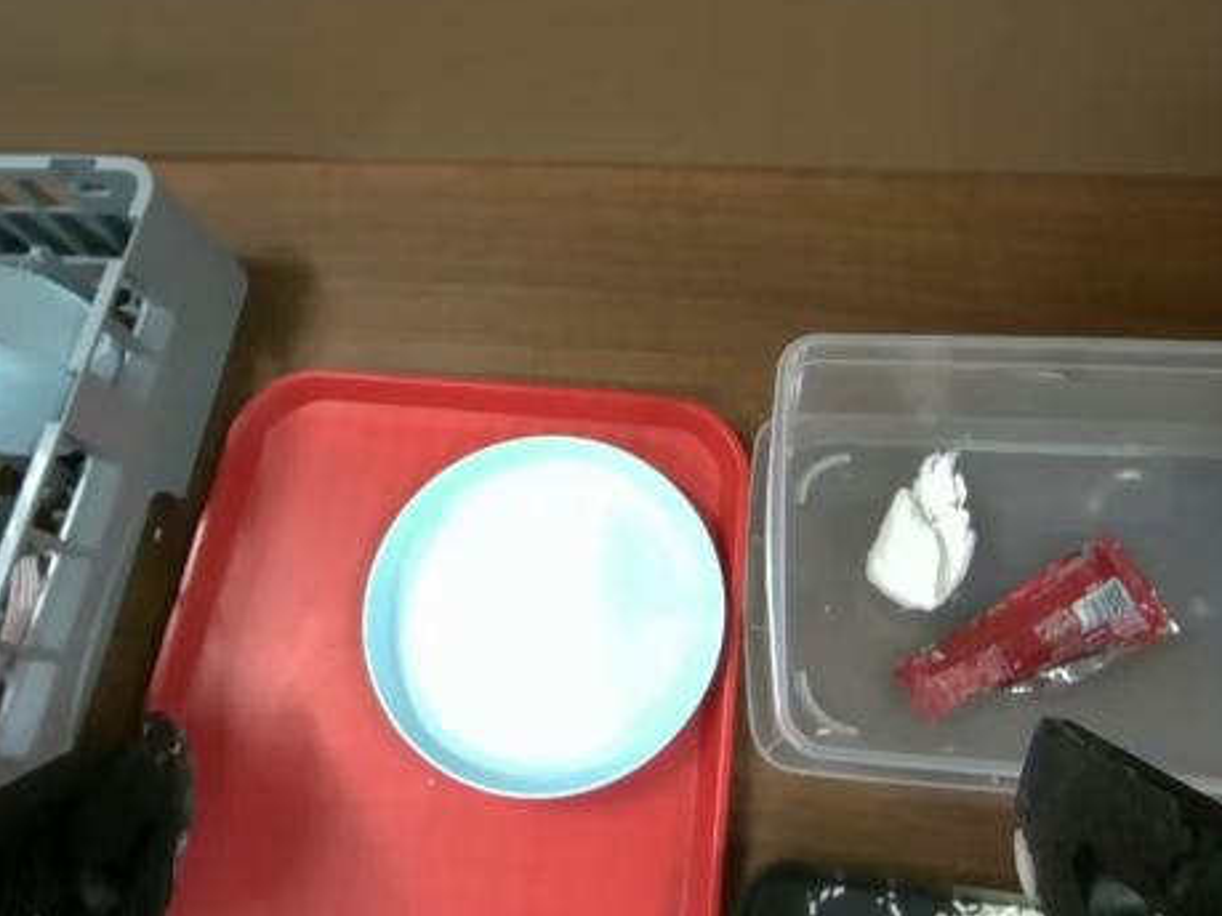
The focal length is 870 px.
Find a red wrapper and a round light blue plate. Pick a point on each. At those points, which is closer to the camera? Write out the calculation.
Red wrapper: pixel (1082, 611), depth ~ 41.4 cm
Round light blue plate: pixel (544, 592), depth ~ 46.0 cm
Compare the depths: 41.4 < 46.0
Closer to the camera: red wrapper
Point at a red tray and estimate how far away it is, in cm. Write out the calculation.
Position in the image: (350, 837)
Opposite edges: (165, 642), (739, 669)
Size in the image = sqrt((739 - 165)**2 + (669 - 642)**2) = 575 px
Actual size ~ 30.2 cm
Depth = focal length * actual size / size in the image = 870 * 30.2 / 575 = 45.7 cm
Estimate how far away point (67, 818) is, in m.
0.074
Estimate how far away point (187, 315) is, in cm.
50.2
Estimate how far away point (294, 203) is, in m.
0.588
